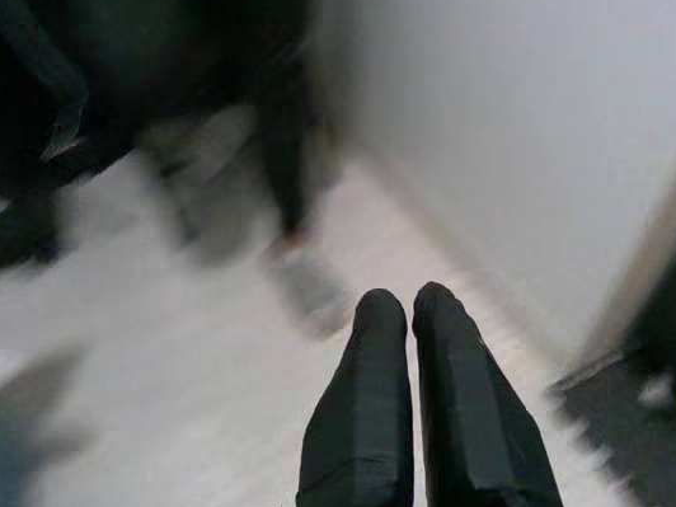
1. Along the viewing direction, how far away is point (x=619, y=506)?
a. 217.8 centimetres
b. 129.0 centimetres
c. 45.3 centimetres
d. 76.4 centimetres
d
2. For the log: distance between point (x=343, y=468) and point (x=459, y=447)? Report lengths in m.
0.015 metres
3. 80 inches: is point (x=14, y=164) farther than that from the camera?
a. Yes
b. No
b
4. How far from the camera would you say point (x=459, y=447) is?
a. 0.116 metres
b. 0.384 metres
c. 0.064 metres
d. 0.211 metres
c
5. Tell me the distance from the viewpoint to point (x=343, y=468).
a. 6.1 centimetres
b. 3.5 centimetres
a
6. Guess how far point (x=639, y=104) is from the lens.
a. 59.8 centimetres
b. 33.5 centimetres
a
